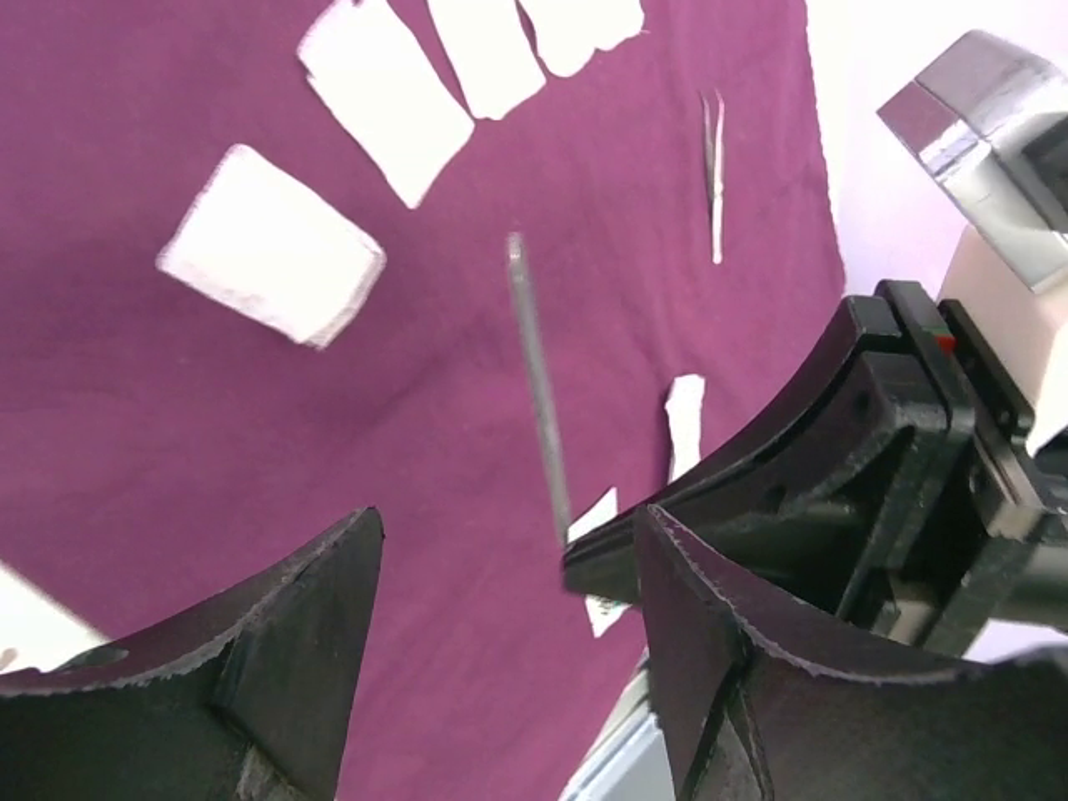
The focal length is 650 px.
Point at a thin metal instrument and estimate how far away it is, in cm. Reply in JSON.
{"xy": [524, 301], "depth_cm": 33.3}
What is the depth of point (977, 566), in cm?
13.4
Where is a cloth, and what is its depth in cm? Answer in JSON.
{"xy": [179, 446], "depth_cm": 22.2}
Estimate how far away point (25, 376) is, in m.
0.19
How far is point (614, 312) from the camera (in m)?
0.39
